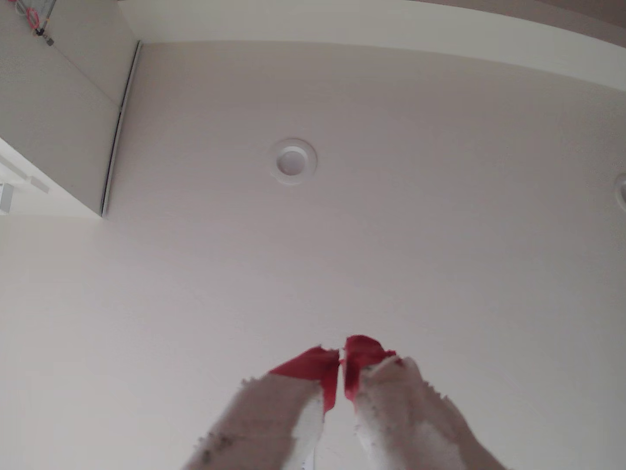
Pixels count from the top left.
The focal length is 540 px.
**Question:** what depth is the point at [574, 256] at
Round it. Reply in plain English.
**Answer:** The point at [574, 256] has a depth from the camera of 54 centimetres.

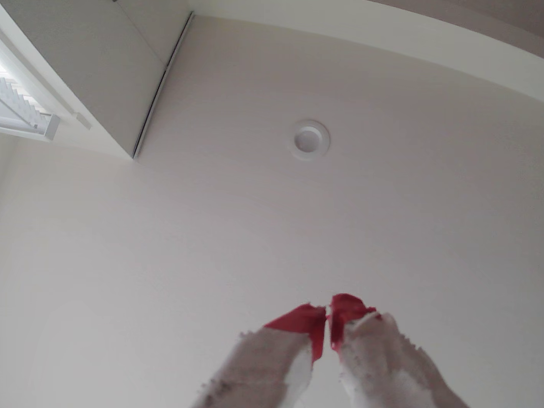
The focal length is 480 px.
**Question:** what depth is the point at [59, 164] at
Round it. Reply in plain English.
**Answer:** The point at [59, 164] has a depth from the camera of 61 centimetres.

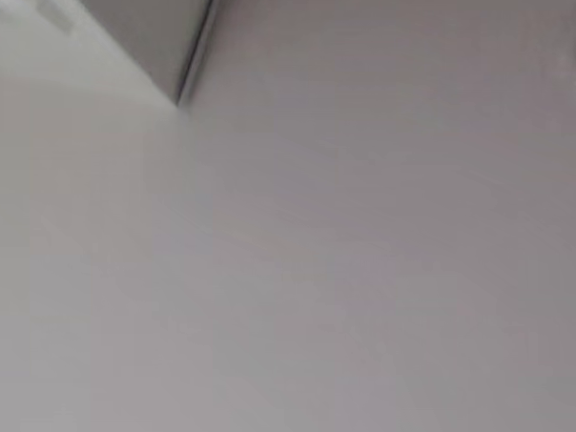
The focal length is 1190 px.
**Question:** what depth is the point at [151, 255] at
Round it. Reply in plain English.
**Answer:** The point at [151, 255] has a depth from the camera of 59 centimetres.

